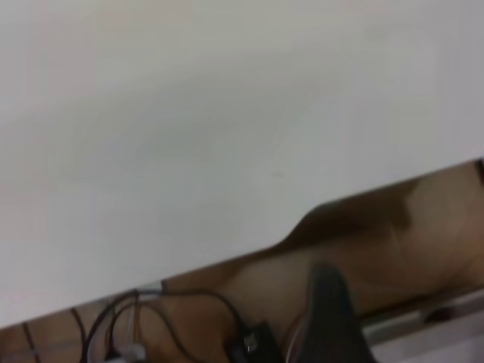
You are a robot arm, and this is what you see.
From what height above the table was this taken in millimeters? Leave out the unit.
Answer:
449
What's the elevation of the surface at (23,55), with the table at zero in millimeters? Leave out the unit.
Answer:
0
